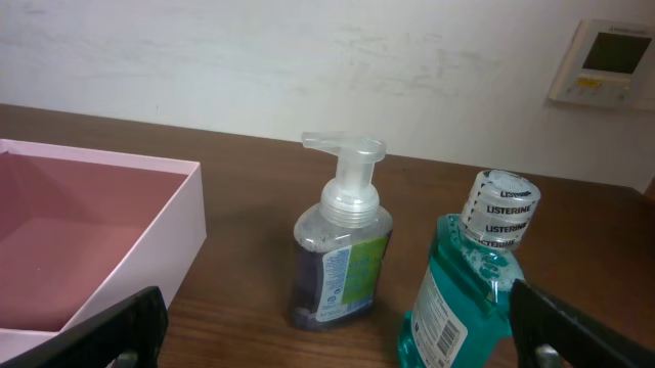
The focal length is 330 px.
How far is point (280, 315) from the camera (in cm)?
29.0
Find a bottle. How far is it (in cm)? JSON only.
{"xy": [342, 229], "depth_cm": 23.2}
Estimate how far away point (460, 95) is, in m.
0.567
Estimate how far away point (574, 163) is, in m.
0.615
